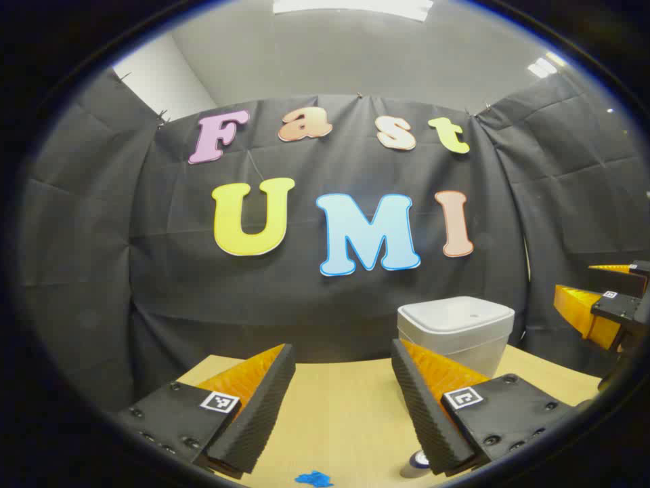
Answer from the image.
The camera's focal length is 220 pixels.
### Could you estimate how far the point at [447, 261] is from the camera? In centimeters, please. Digits only.
71.9

### The point at [317, 333] and the point at [189, 116]: which of them is farther from the lens?
point at [189, 116]

### From the point at [474, 129], how far is the point at [293, 204]? In centimeters, please. Digits only.
102.1

### is the point at [293, 204] closer than 40 cm to the camera
Answer yes or no.
No.

### How much distance separates the camera from the point at [319, 207]? In centimeters, please. Digits only.
74.8

### What depth would a depth sensor at the camera report for the point at [313, 113]? In centimeters, please. Digits only.
79.1

### Give me the range from the camera to the point at [474, 129]. In centimeters, please. Digits only.
77.0

